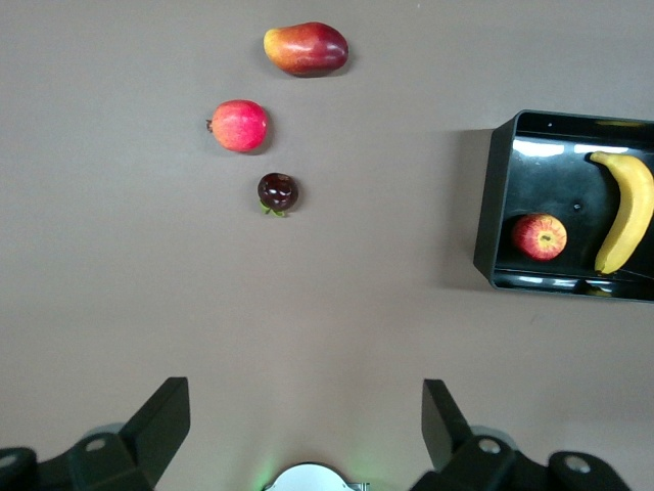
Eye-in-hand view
How do I get my jaws over to the small dark fruit? Need all three directions. In cm, please. Left 6.7cm, up 11.0cm and forward 43.1cm.
